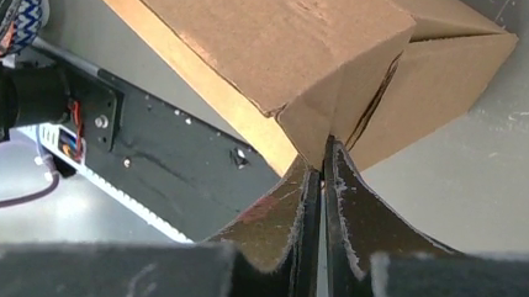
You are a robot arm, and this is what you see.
> Along the direction of approach, how far does the box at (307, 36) lie ahead of the tips?
0.8 cm.
> how far left-right is the box relative to the hand
0.4 cm left.
